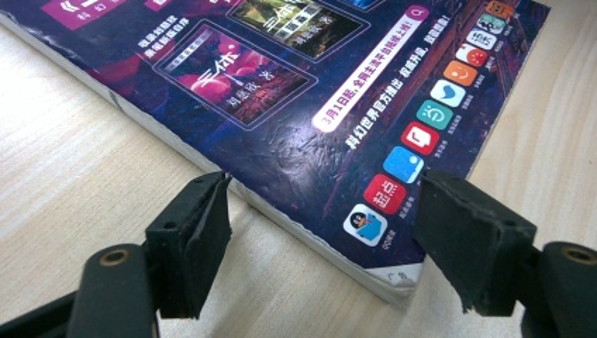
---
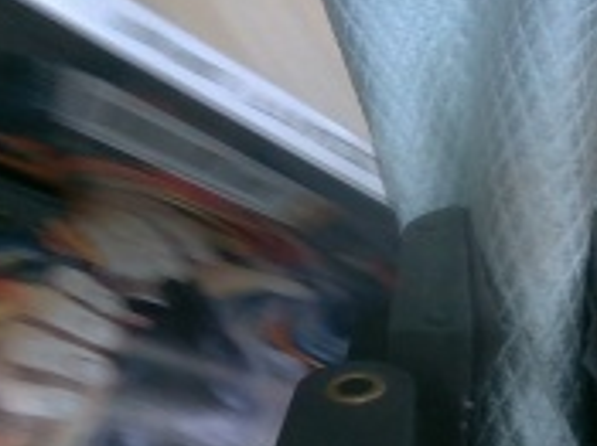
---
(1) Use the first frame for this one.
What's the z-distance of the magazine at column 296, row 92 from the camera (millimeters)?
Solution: ~132 mm
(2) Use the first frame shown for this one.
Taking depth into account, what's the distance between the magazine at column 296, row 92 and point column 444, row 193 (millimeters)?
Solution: ~78 mm
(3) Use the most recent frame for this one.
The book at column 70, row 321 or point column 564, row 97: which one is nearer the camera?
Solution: point column 564, row 97
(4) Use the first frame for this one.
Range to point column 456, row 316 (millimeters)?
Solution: ~102 mm
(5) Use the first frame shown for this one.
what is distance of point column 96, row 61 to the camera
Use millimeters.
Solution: ~137 mm
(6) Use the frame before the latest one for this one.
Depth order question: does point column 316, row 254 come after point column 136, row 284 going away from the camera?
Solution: yes
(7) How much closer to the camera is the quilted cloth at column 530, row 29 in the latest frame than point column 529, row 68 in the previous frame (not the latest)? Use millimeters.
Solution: 74 mm
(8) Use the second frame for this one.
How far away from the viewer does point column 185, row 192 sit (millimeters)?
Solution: ~143 mm
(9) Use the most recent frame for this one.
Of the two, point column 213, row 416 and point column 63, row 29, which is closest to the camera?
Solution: point column 63, row 29
